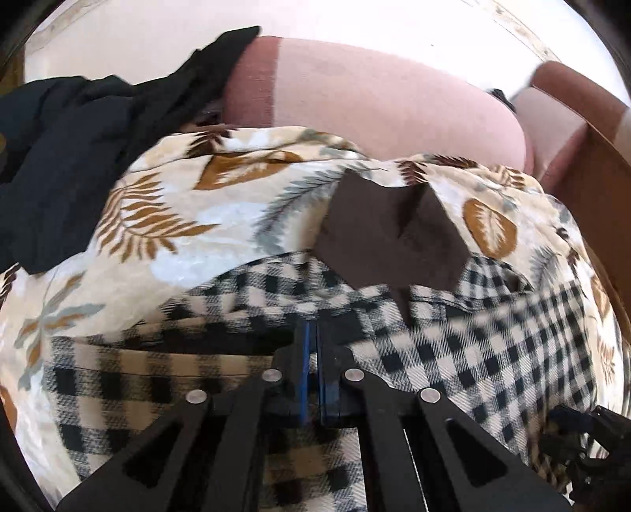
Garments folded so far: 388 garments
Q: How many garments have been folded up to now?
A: So far, 388 garments have been folded.
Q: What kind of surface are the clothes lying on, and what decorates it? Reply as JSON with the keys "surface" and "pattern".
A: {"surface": "fabric cover", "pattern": "leaves"}
Q: Determine whether the pink sofa at (375, 110) or the point at (437, 269) is closer to the camera. Format: JSON
A: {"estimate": "point at (437, 269)"}
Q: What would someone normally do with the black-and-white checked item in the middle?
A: Wear it as clothing
Q: Can you tell how far the leaf-patterned blanket at (177, 205) is from the camera in cm? Format: JSON
A: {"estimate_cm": 23.8}
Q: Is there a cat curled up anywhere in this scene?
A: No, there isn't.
